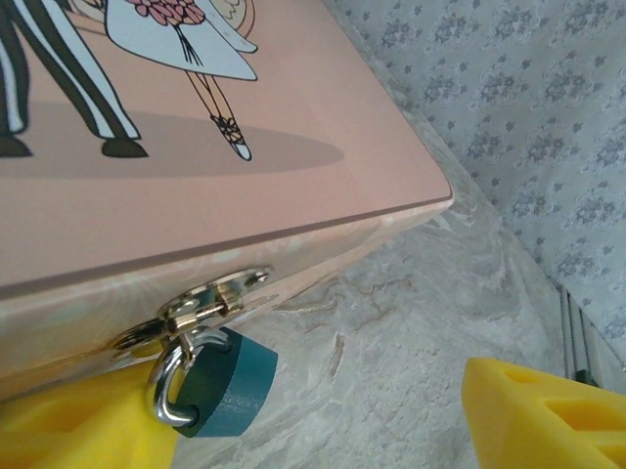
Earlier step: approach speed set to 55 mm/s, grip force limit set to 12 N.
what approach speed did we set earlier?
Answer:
55 mm/s
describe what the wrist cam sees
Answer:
A pink box with cartoon figures on its lid sits on a marbled grey surface, with a small padlock hanging from its metal clasp. Two yellow gripper fingers show at the bottom of the frame. Behind is a pale surface with a grey floral pattern.
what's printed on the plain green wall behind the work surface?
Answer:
It isn't plain green; it's pale with grey flowers.
From where this photo was taken, how far away is the hasp at (201,298), in centimeters? A rough figure will do.
Answer:
7
What distance is the pink picture tin at (245,187) from the camera at, in centimeters? A rough figure will do.
Answer:
7
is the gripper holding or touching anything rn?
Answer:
Nothing is held between the fingers, though the left one is close to the box and may be touching it.
Estimate the camera's range to the small blue-teal padlock at (220,386). Answer in centimeters. A rough figure will do.
Answer:
8
